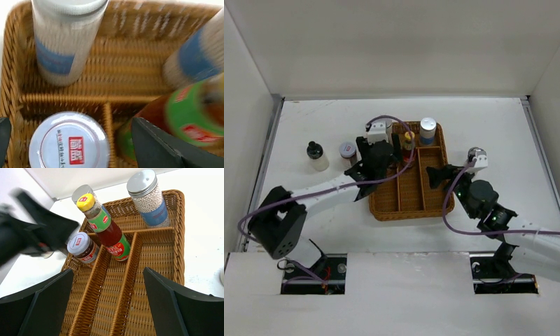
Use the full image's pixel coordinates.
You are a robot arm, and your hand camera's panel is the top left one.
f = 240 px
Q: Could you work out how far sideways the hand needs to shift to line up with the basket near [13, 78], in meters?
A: Left by 0.060 meters.
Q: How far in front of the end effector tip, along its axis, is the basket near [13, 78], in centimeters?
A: 8.3 centimeters.
